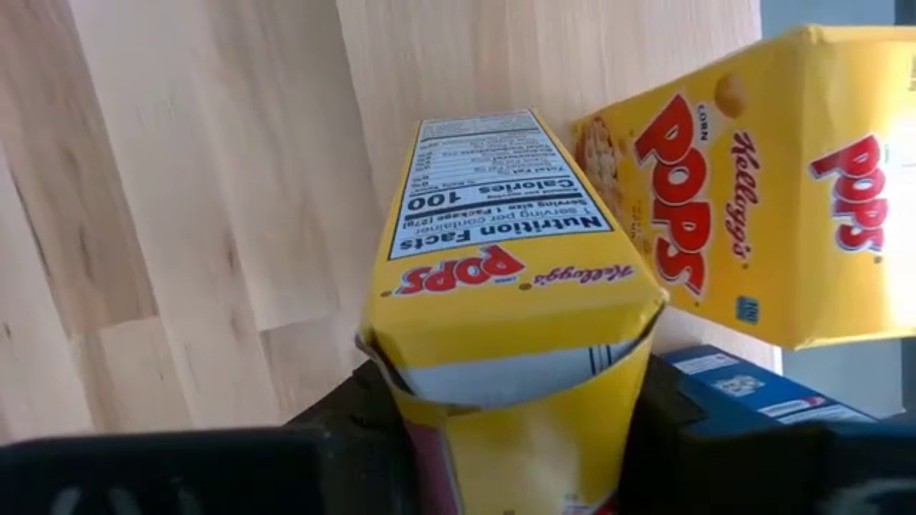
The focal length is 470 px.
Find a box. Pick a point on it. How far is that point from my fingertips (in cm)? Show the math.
Where the fingertips would meet: pixel (511, 339), depth ≈ 10.9 cm
Box: pixel (749, 163), depth ≈ 11.7 cm
Ahead = object depth - fingertip depth = 11.7 - 10.9 = 0.8 cm
Right of the fingertips ≈ 6.1 cm
Down from the fingertips ≈ -4.3 cm
Straight-line distance = √(ahead² + right² + down²) = √(0.8² + 6.1² + (-4.3)²) = 7.5 cm
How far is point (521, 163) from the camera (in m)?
0.105
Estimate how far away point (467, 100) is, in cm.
20.1
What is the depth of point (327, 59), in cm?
23.0
